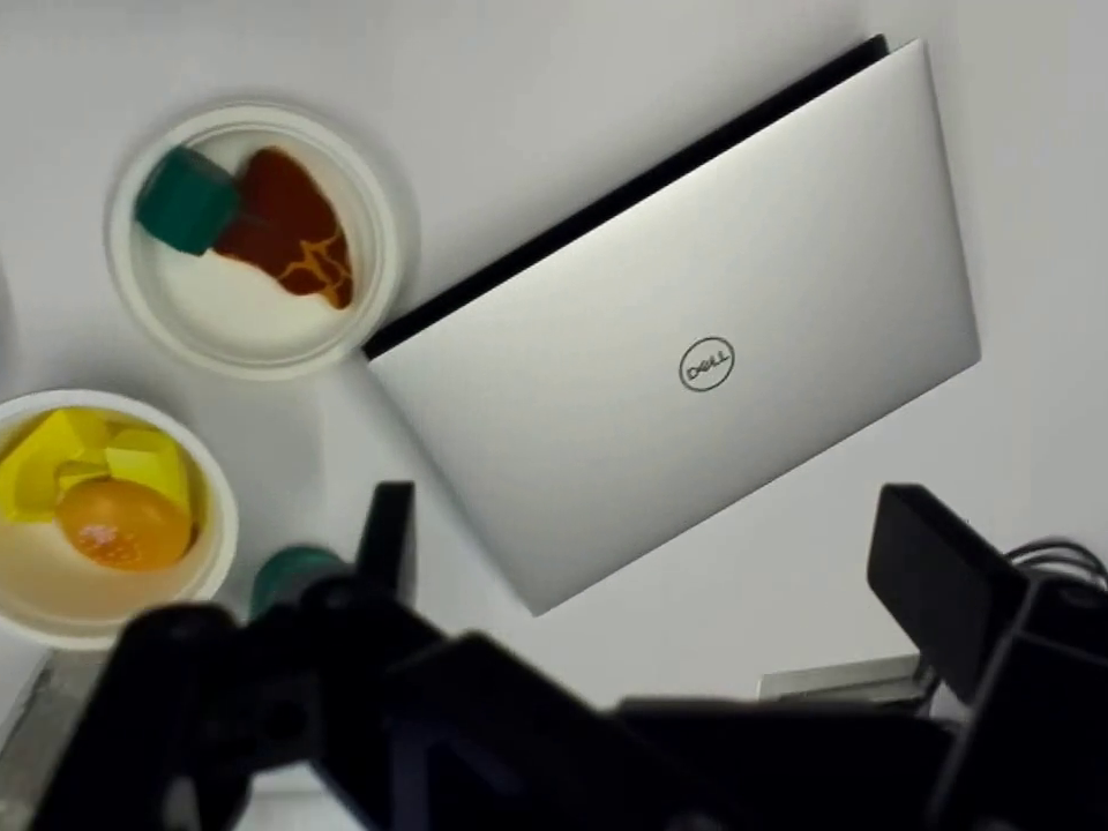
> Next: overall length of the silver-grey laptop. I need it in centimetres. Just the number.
34.9
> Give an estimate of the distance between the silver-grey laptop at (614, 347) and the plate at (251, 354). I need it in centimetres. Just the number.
20.9
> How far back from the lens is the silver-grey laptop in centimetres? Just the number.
49.5
